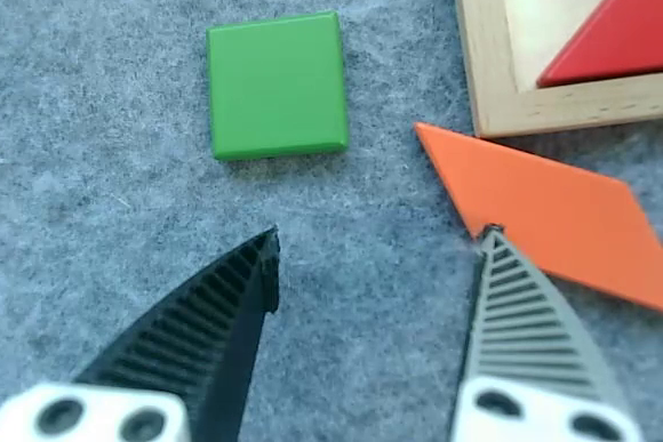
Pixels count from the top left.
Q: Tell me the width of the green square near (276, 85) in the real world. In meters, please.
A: 0.034 meters
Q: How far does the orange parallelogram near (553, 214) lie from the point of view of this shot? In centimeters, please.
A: 11.7 centimeters
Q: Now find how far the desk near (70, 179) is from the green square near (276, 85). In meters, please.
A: 0.065 meters
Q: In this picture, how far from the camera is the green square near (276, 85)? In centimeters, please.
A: 12.9 centimeters
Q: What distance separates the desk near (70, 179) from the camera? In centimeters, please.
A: 14.4 centimeters
